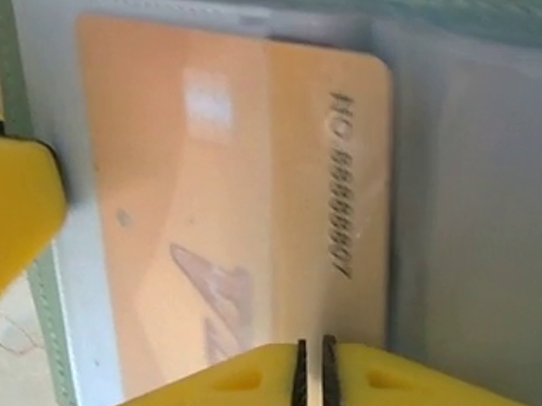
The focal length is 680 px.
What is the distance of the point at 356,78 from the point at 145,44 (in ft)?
0.115

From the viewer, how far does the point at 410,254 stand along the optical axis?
0.090 metres

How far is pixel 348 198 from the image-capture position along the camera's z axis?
9.0cm

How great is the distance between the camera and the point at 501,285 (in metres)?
0.085

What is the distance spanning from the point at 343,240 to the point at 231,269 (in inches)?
0.87

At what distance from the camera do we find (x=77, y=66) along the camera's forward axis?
0.363 ft

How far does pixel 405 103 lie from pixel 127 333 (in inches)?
2.98

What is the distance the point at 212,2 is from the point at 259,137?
0.77 inches

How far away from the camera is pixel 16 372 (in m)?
0.191

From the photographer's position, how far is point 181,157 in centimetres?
10.4

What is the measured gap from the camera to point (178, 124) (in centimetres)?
10.2

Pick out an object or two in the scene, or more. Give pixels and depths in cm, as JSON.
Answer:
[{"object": "tan-orange credit card", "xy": [216, 189], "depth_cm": 10.3}]

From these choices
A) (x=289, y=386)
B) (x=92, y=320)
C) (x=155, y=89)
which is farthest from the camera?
(x=92, y=320)

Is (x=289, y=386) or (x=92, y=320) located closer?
(x=289, y=386)

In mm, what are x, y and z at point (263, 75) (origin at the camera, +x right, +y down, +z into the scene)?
(-1, -17, 89)

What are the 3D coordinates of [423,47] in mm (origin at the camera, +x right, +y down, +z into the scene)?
(18, -18, 78)

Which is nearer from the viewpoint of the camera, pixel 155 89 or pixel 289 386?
pixel 289 386

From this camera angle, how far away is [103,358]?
141 mm
